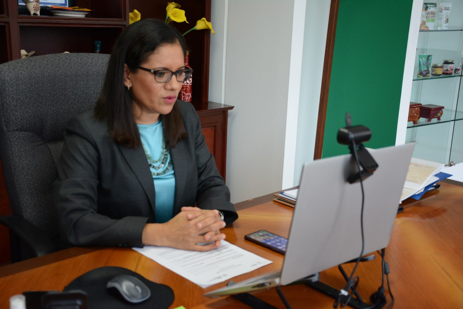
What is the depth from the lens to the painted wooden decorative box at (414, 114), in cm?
323.8
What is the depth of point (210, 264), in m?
1.14
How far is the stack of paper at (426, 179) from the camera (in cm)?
171.7
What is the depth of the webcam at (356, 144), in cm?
85.8
